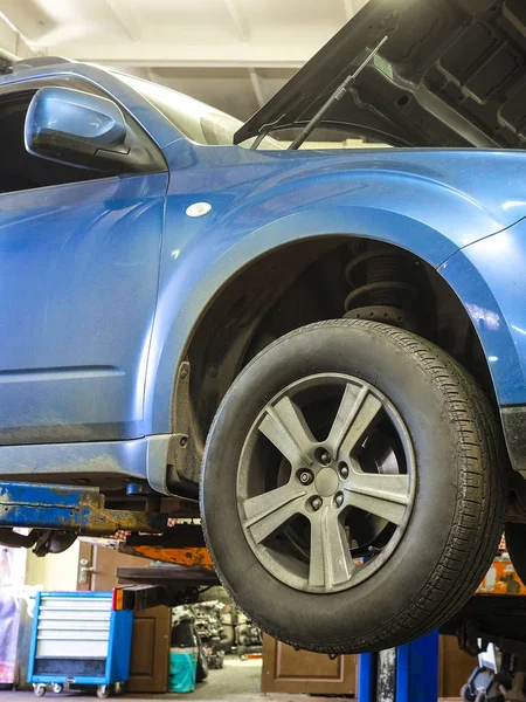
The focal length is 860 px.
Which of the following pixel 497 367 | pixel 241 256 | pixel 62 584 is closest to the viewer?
pixel 497 367

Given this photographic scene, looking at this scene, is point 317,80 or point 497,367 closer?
point 497,367

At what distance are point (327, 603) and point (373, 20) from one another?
1.27m

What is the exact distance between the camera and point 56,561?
9.31 meters

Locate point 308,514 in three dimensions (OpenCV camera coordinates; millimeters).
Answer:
(86, 310, 1642)

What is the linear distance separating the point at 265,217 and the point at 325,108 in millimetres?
378

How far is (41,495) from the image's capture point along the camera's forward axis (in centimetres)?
219

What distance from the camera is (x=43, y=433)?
82.5 inches

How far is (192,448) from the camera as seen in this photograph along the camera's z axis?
1.95m

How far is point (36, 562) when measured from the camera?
908 cm

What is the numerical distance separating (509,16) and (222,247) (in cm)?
103

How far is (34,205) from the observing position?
7.43ft

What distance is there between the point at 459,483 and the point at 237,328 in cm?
74

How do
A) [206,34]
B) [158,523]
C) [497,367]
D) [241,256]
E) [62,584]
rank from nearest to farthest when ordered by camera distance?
[497,367]
[241,256]
[158,523]
[206,34]
[62,584]

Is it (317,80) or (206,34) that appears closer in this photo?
(317,80)

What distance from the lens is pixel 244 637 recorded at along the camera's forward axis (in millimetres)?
10492

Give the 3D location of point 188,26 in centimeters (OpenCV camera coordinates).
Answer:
(-64, -279, 741)

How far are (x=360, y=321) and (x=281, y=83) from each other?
23.5 feet

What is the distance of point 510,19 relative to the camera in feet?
7.38

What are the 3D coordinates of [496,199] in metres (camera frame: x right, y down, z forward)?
(0.43, -0.28, 1.57)

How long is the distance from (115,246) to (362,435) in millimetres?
801

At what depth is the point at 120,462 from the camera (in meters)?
1.96

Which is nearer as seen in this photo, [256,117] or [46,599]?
[256,117]
